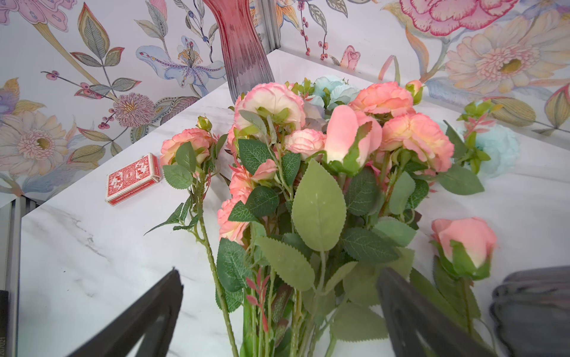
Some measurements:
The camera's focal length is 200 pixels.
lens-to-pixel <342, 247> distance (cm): 18.2
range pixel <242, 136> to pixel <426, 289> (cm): 24.2
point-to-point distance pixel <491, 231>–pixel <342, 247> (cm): 15.7
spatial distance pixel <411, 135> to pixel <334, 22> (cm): 39.4
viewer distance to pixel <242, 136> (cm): 22.9
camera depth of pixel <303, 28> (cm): 54.3
